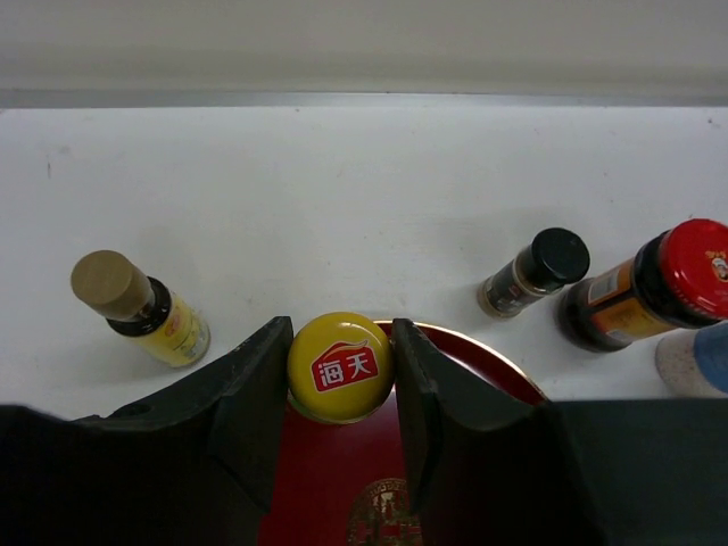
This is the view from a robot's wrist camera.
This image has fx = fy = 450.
Is the spot at pixel [405, 92] less than 90 centimeters from the camera?
Answer: Yes.
Which is closer: the spot at pixel [207, 295], the spot at pixel [331, 157]?
Answer: spot at pixel [207, 295]
What's the depth of the spot at pixel [460, 347] in this frame, in cm?
Answer: 35.6
Using depth, how far is the spot at pixel [331, 157] from the spot at pixel [344, 170], in cm?
Answer: 1.8
Is the gap between the camera and the spot at pixel [372, 245] smaller than 100 centimeters?
Answer: Yes.
is the spot at pixel [344, 170] further away than 20 centimeters from cam
Answer: Yes.
